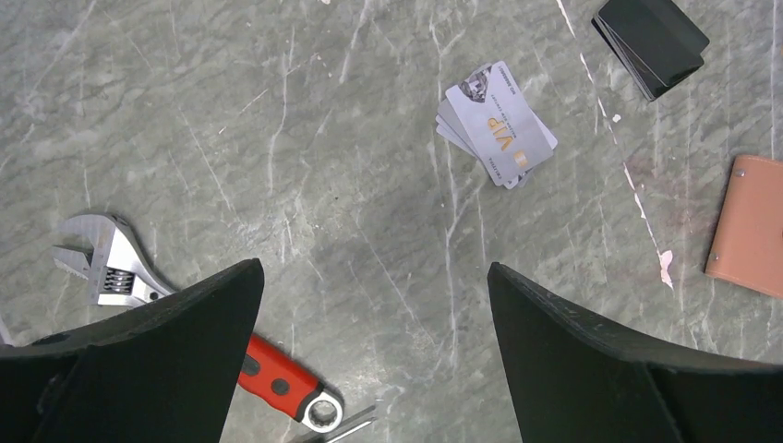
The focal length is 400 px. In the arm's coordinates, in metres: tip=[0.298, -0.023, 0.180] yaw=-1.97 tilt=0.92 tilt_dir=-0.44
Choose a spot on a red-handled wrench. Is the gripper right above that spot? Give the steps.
Red-handled wrench: at (278, 374)
Where the gripper would land: (371, 252)
Error right in the picture ~ -0.070 m
Error up in the picture ~ -0.092 m
Picture right, in the arm's axes = (cos(yaw), sin(yaw)) = (cos(-1.97), sin(-1.97)) = (-0.389, -0.921)
Picture up, in the arm's axes = (-sin(yaw), cos(yaw)) = (0.921, -0.389)
Move = error right * picture right + error up * picture up = -0.070 * (-0.389, -0.921) + (-0.092) * (0.921, -0.389) = (-0.058, 0.100) m
New position = tip + move = (0.298, -0.023) + (-0.058, 0.100) = (0.240, 0.077) m
Length of the move = sqrt((-0.058)**2 + 0.100**2) = 0.116 m
Lined up (within 0.02 m)? 0.116 >= 0.02, so no
